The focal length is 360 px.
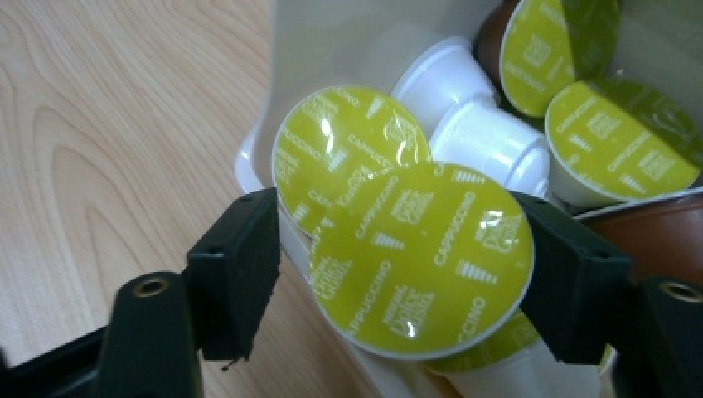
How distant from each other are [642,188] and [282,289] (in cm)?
14.0

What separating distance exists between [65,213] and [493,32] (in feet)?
0.637

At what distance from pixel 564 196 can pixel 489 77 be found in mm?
55

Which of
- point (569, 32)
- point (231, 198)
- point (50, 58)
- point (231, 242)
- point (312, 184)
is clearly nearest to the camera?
point (231, 242)

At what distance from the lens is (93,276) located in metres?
0.144

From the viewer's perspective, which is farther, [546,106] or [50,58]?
[50,58]

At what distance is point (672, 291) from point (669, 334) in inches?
0.55

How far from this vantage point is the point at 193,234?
16.0 centimetres

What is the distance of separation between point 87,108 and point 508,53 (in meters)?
0.202

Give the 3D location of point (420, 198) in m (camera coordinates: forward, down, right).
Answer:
(0.090, 0.000, 0.017)

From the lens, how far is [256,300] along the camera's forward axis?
8.0 cm

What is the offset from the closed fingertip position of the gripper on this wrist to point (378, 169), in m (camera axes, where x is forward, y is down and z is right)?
(0.003, -0.016, 0.000)

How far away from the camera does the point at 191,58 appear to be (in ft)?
0.712

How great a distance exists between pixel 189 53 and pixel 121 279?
142 millimetres

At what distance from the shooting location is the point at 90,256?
5.80 inches

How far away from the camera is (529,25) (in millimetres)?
129

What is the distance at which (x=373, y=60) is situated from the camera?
131 mm

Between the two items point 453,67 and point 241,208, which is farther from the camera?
point 453,67

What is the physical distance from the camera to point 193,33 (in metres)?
0.229

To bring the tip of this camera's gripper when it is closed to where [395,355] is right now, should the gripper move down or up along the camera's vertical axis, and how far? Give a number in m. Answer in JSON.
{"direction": "down", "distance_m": 0.027}

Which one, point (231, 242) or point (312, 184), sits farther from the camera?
point (312, 184)

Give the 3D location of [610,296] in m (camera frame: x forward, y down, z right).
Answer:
(0.065, 0.018, 0.047)

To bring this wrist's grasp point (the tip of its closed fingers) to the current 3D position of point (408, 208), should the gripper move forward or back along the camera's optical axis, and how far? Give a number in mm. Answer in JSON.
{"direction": "back", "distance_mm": 23}

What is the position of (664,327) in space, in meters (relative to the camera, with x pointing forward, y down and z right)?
(0.053, 0.019, 0.046)

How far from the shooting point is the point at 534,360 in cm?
9.4

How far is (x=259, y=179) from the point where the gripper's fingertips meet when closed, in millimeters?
40

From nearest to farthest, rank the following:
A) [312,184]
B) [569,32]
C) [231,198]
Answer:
[312,184], [569,32], [231,198]
